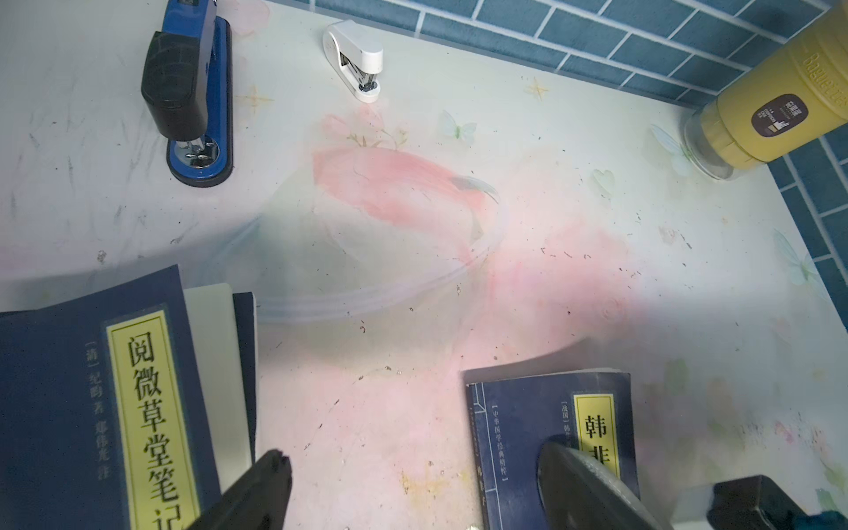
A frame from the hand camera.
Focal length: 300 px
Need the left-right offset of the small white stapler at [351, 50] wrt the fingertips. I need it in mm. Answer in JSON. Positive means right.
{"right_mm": -54}
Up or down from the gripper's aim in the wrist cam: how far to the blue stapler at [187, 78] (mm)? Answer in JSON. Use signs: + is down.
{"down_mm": -111}
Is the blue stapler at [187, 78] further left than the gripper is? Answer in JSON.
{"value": true}
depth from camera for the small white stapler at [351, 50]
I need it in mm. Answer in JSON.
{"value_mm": 256}
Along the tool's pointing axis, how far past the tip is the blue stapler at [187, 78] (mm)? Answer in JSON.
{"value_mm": 151}
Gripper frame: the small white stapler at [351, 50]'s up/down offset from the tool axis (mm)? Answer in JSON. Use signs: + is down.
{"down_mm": -140}
